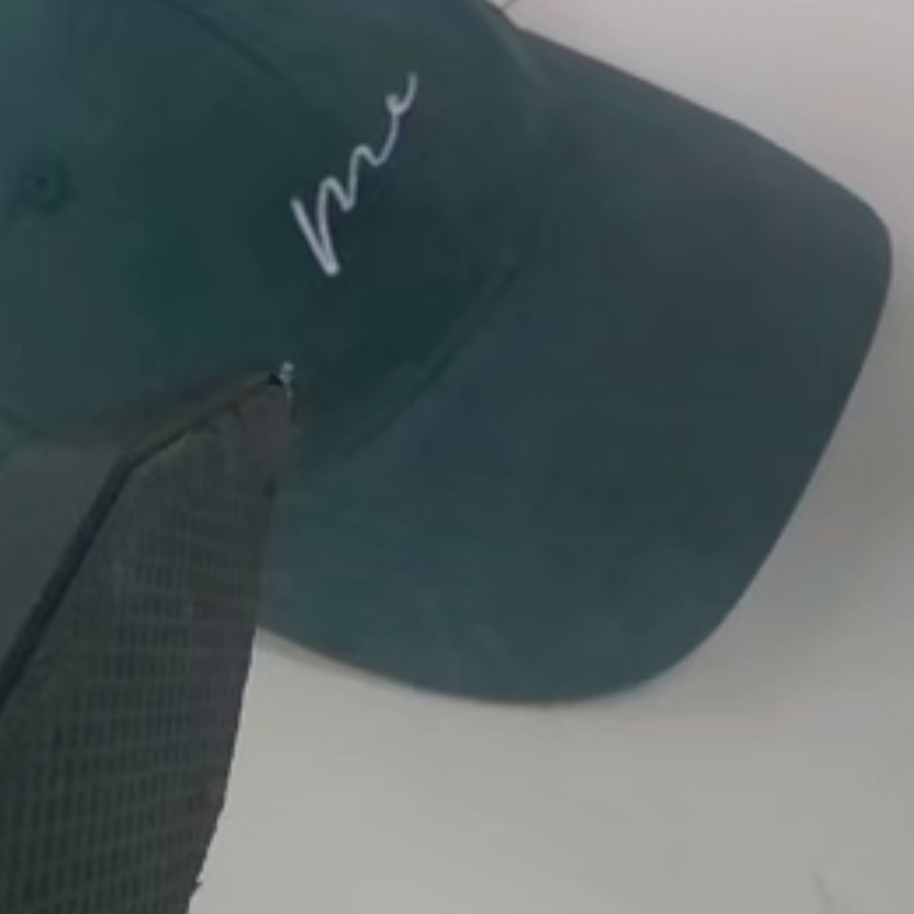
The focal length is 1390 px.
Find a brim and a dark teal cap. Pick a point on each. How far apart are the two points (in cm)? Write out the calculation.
Brim: at (579, 499), depth: about 26.5 cm
Dark teal cap: at (159, 113), depth: about 23.7 cm
Difference across the image: about 10.0 cm
Depth difference = 26.5 - 23.7 = 2.8 cm
Straight-line distance = sqrt(difference across the image^2 + depth difference^2) = sqrt(10.0^2 + 2.8^2) = 10.4 cm
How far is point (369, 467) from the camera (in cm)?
26.1
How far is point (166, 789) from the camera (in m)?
0.077
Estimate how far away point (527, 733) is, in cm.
27.2
